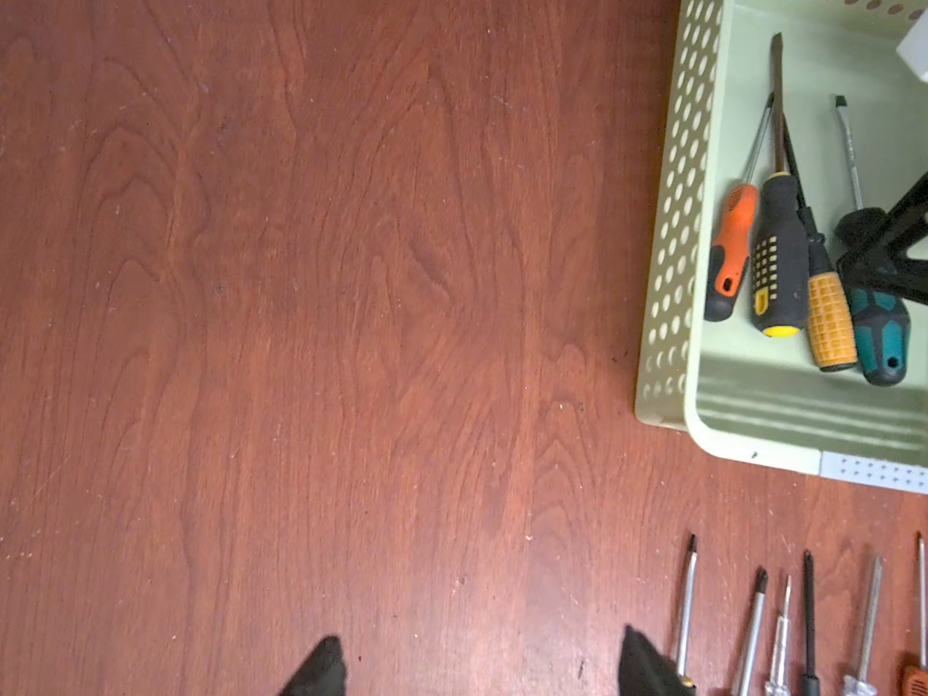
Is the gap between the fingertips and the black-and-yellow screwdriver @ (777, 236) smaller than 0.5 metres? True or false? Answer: true
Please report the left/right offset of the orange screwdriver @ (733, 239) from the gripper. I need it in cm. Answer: right by 14.9 centimetres
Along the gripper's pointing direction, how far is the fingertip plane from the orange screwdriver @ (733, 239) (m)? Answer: approx. 0.236 metres
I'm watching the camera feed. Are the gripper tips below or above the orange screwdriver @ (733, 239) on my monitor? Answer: below
